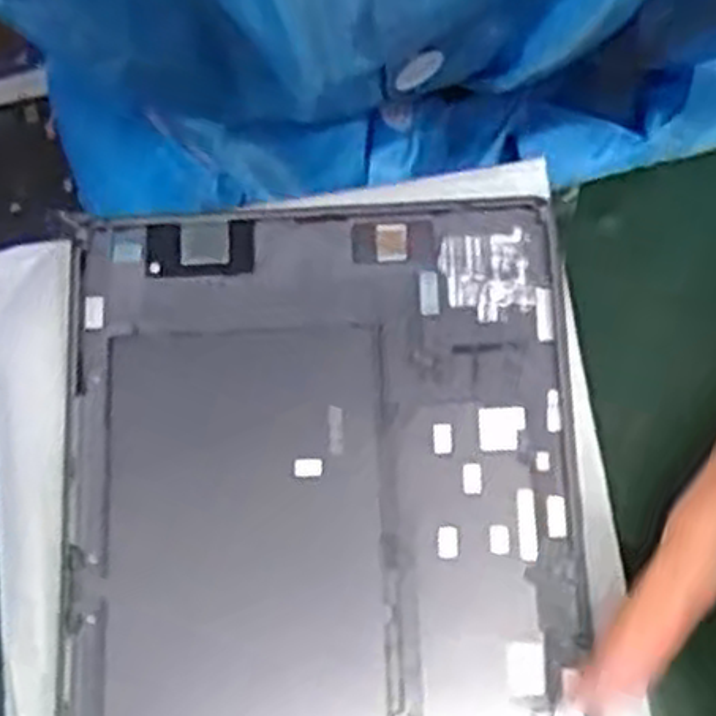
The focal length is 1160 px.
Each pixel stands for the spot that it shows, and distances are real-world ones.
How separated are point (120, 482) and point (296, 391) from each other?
2.58 inches

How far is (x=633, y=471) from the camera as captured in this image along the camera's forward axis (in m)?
0.408

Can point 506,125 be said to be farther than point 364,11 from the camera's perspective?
Yes

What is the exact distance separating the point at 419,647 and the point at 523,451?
0.072 meters

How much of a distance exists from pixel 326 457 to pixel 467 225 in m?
0.095

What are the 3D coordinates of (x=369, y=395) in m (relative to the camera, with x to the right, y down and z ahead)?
(0.004, 0.013, 0.390)

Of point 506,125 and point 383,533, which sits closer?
point 383,533

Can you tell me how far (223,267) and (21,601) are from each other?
0.130 metres

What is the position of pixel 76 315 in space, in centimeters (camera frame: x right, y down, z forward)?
(-9.6, -1.4, 40.0)

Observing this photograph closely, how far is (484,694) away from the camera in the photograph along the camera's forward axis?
35.8 centimetres

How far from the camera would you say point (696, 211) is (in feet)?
1.348

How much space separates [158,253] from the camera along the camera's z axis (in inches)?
15.97

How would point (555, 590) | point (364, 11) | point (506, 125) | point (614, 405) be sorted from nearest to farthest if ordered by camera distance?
point (364, 11)
point (555, 590)
point (614, 405)
point (506, 125)

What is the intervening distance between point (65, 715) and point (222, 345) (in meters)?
0.130

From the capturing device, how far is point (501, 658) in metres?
0.361

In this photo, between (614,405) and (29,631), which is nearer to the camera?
(29,631)

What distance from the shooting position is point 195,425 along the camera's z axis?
1.281 feet

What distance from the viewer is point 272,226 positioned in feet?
1.333

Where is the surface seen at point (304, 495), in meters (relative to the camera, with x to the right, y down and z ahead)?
(-0.018, 0.046, 0.380)

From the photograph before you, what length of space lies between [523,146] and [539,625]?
0.790 ft

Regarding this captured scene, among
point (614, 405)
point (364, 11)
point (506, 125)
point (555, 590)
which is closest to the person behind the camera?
point (364, 11)

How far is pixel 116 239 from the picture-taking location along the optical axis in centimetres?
40.6

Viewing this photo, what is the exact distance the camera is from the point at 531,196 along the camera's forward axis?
0.404 meters
